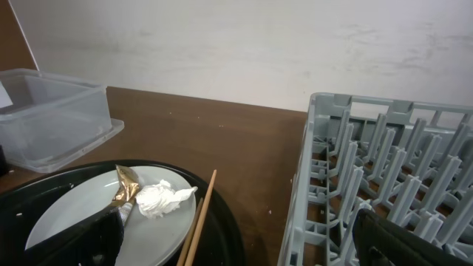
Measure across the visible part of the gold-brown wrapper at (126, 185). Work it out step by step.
Actual span ≈ 5.1 cm
Opposite edges: (124, 203), (129, 168)
Apparent span = √((129 − 124)² + (203 − 168)²) = 35 px
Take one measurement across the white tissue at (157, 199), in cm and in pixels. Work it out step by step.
Actual span ≈ 6.1 cm
Opposite edges: (139, 207), (186, 189)
Apparent span = √((186 − 139)² + (207 − 189)²) = 50 px
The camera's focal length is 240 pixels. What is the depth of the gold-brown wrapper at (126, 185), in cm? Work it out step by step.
Depth = focal length × actual span / apparent span = 240 × 5.1 / 35 = 35.0 cm
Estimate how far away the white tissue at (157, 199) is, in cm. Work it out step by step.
Depth = focal length × actual span / apparent span = 240 × 6.1 / 50 = 29.3 cm
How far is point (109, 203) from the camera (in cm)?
33.6
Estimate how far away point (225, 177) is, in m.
0.395
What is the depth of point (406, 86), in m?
0.518
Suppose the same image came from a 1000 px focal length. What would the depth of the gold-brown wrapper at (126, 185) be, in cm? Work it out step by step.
Depth = focal length × actual span / apparent span = 1000 × 5.1 / 35 = 145.7 cm
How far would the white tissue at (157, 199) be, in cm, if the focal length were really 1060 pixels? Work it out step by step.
Depth = focal length × actual span / apparent span = 1060 × 6.1 / 50 = 129.3 cm
